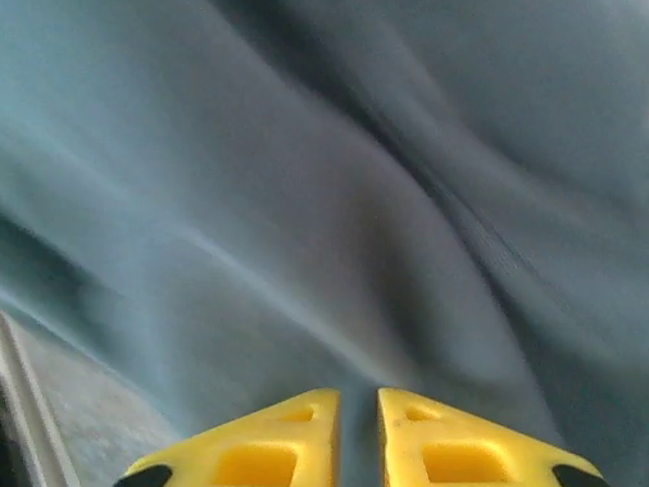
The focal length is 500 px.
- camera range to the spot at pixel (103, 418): 39.0 cm
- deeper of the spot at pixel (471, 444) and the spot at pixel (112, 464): the spot at pixel (112, 464)
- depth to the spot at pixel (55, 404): 43.7 cm
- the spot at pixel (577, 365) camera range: 19.2 cm
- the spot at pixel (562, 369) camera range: 19.3 cm
